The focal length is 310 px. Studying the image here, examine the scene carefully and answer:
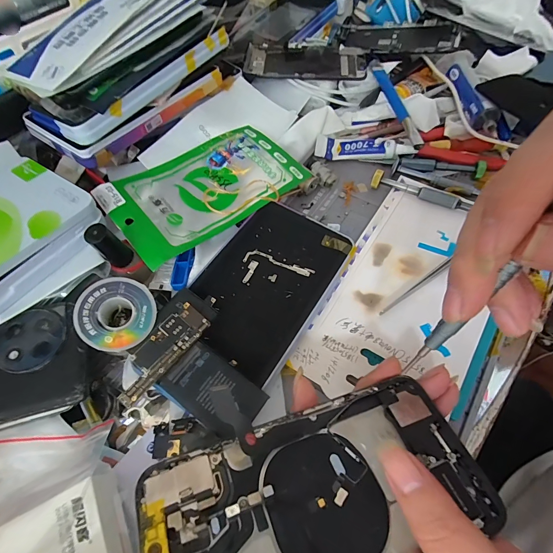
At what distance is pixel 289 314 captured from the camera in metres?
0.250

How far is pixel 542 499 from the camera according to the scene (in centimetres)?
29.1

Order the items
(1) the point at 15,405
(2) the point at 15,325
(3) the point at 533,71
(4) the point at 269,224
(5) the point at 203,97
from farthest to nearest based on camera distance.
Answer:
(3) the point at 533,71, (5) the point at 203,97, (4) the point at 269,224, (2) the point at 15,325, (1) the point at 15,405

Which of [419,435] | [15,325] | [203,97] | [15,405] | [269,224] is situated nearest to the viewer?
[419,435]

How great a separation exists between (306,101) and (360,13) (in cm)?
27.9

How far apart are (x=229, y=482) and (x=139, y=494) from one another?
0.039m

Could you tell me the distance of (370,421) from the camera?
0.555 feet

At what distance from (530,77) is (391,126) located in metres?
0.185

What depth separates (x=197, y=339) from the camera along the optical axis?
0.742 feet

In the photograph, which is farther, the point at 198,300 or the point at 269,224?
the point at 269,224

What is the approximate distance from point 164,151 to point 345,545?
0.332 m

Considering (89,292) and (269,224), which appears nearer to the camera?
(89,292)

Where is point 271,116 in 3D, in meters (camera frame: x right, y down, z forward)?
(-0.006, -0.181, 0.358)

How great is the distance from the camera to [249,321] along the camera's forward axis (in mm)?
247

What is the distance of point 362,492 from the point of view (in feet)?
0.472

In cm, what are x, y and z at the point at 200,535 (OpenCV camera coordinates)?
(-3.2, 10.9, 12.6)

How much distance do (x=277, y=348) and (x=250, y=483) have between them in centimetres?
10.2

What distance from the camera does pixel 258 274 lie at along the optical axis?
268 mm

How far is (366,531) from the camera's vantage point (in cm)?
13.4

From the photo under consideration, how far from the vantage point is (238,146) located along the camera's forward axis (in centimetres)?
31.9

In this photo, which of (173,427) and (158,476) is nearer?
(158,476)

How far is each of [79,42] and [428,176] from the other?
33.9 cm

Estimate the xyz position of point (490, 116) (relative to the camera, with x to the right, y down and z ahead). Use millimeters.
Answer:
(219, -164, 332)
